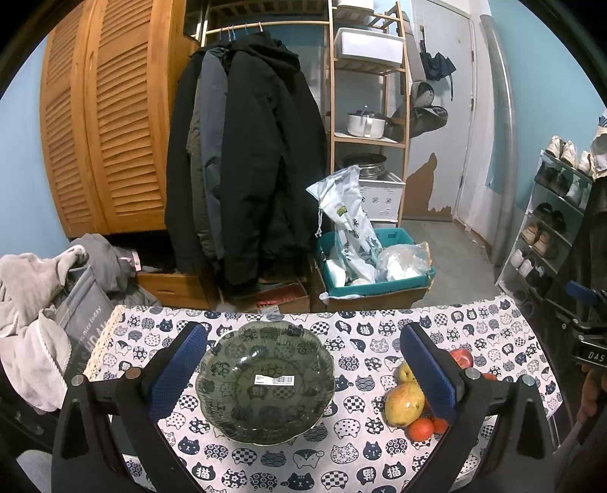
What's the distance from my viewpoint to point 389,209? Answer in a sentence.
I'd say 85 cm.
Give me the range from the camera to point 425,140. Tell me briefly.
About 140 cm.
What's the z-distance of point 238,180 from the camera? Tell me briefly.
Depth: 54 cm.
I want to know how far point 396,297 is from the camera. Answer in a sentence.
The depth is 67 cm.
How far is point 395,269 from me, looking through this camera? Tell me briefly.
Roughly 67 cm.
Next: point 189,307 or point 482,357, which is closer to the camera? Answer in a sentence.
I'd say point 482,357.
